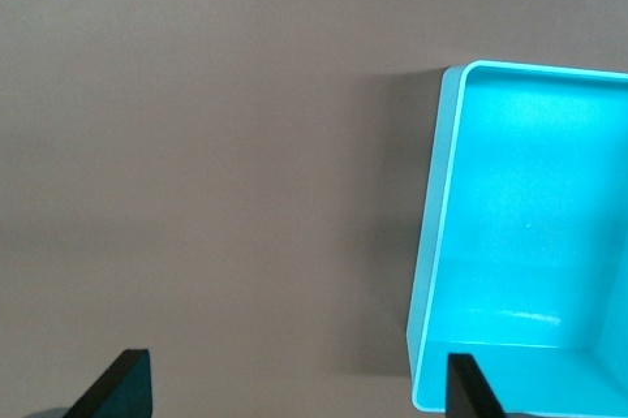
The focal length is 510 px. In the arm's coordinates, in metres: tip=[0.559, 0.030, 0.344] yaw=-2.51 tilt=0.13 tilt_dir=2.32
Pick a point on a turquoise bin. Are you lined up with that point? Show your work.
Turquoise bin: at (581, 184)
Going straight down, the gripper lands at: (316, 154)
Gap right in the picture ≈ 0.272 m
Gap up in the picture ≈ -0.034 m
Picture right, in the arm's axes = (cos(yaw), sin(yaw)) = (cos(-2.51), sin(-2.51)) = (-0.807, -0.590)
Picture up, in the arm's axes = (-sin(yaw), cos(yaw)) = (0.590, -0.807)
Move = gap right × picture right + gap up × picture up = 0.272 × (-0.807, -0.590) + (-0.034) × (0.590, -0.807) = (-0.240, -0.133) m
New position = tip + move = (0.559, 0.030) + (-0.240, -0.133) = (0.319, -0.103) m
Distance to move = √((-0.240)² + (-0.133)²) = 0.274 m
Lined up (within 0.02 m)? 0.274 ≥ 0.02, so no
